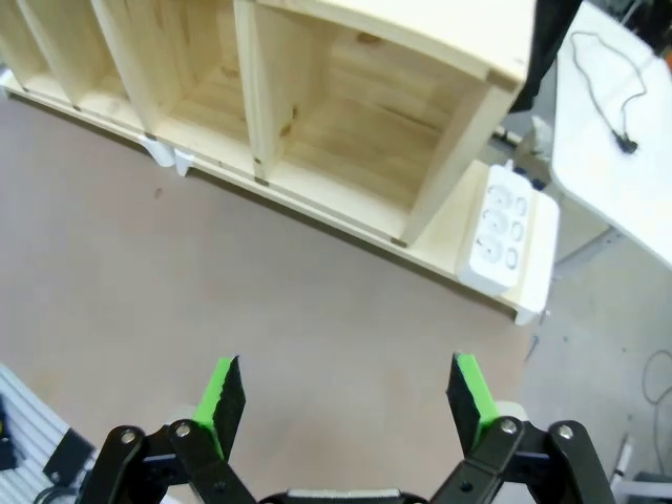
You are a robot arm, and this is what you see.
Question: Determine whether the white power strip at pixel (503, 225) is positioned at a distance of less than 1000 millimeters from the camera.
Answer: Yep.

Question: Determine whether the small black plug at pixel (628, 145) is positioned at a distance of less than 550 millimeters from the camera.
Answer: Nope.

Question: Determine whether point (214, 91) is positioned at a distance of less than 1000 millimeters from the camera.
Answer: Yep.

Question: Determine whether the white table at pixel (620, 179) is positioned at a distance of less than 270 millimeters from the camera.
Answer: Nope.

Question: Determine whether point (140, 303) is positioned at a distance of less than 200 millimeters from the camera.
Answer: Nope.

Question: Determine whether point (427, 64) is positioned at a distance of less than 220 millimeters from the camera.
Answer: Nope.

